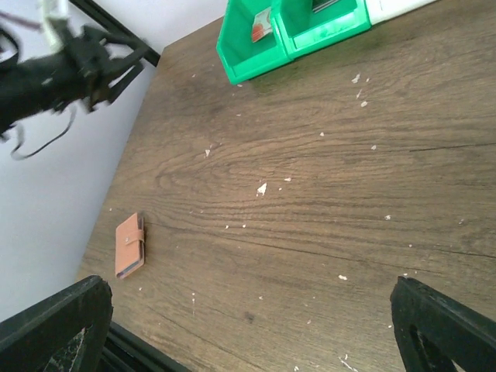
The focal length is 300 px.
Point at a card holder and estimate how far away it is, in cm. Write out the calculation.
Pixel: (129, 232)
Edges: (129, 217), (129, 273)
Apparent span = 273 - 217 = 56 px
Actual span ~ 11.1 cm
Depth = focal length * actual span / apparent span = 300 * 11.1 / 56 = 59.5 cm
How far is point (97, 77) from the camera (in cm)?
35.5
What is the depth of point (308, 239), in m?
0.359
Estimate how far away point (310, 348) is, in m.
0.311
